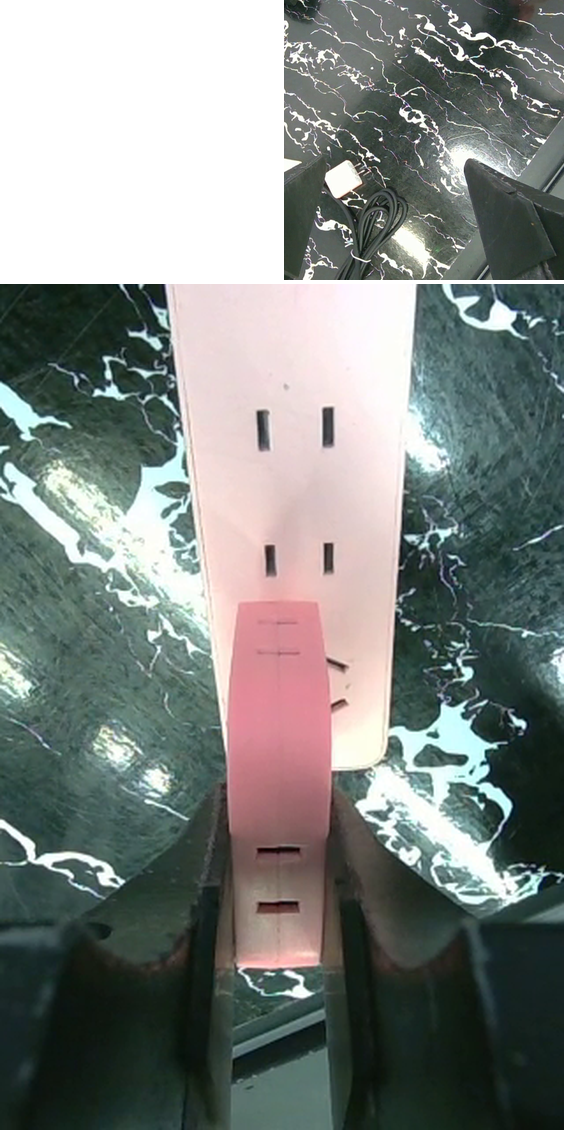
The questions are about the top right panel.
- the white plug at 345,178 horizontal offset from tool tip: left: 7.8 cm
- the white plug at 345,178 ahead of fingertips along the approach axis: 10.0 cm
